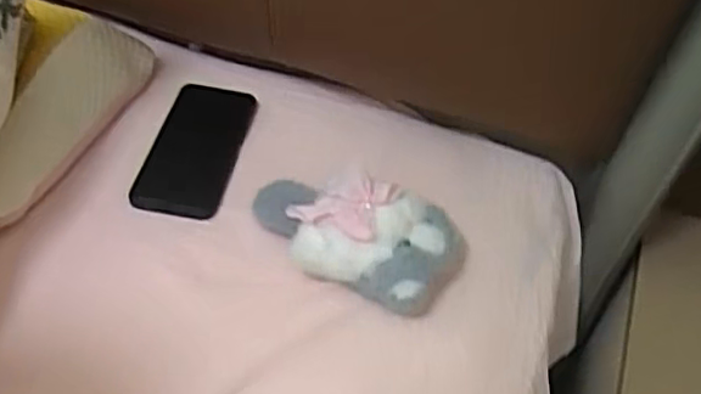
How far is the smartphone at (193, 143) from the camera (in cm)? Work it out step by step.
Edges: (217, 87), (168, 214)
Physical size parallel to the image plane ≈ 13.2 cm
Size in pixels = √((217 − 168)² + (214 − 87)²) = 136 px
Focal length ≈ 730 px
Depth = focal length × physical size / size in pixels = 730 × 13.2 / 136 = 70.9 cm
